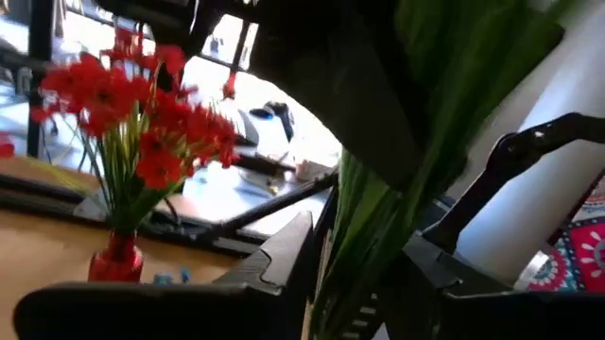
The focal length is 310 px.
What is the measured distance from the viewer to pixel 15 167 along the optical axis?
1.934ft

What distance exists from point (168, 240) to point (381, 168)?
0.58 meters

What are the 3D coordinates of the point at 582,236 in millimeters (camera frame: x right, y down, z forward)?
(1236, 283, 1349)

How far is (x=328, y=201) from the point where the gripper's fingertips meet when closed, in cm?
48.9

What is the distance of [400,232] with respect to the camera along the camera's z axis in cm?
7.9

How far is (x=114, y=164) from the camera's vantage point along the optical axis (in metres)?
0.33

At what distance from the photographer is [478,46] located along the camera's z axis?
6.7 centimetres

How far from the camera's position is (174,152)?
27.9 cm

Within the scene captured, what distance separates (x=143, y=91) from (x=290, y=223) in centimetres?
23.4

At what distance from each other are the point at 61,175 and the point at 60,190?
0.07 metres

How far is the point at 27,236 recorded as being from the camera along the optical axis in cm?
47.2

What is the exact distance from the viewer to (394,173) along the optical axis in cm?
8.1

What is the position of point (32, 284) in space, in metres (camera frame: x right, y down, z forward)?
(-0.368, 0.151, 0.409)

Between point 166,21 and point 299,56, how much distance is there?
63 mm

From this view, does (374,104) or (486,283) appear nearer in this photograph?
(486,283)

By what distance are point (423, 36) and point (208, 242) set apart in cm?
58.3

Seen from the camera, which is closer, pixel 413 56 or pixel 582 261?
pixel 413 56

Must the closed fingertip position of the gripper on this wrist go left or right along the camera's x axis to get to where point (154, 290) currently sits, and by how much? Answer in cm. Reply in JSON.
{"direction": "left", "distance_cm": 2.7}

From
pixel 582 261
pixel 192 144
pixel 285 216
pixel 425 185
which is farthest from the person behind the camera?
pixel 582 261

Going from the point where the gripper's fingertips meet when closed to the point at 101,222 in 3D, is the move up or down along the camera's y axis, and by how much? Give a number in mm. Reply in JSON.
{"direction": "down", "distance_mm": 70}

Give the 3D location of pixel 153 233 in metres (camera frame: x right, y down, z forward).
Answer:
(-0.284, 0.114, 0.570)

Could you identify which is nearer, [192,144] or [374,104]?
[374,104]

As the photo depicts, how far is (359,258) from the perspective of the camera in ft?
0.31

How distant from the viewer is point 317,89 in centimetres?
10.1

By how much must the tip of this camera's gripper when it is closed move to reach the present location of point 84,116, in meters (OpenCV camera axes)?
(-0.205, -0.069, 0.158)

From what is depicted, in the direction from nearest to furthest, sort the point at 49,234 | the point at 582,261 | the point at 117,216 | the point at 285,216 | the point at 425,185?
the point at 425,185 < the point at 117,216 < the point at 49,234 < the point at 285,216 < the point at 582,261

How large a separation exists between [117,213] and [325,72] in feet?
1.16
